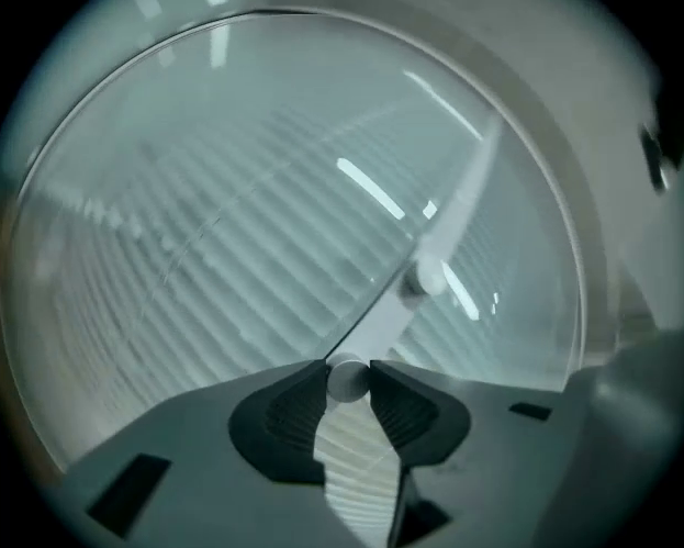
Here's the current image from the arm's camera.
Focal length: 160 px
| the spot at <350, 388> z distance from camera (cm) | 8.9 |
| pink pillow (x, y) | Not in view |
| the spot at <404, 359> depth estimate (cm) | 15.6 |
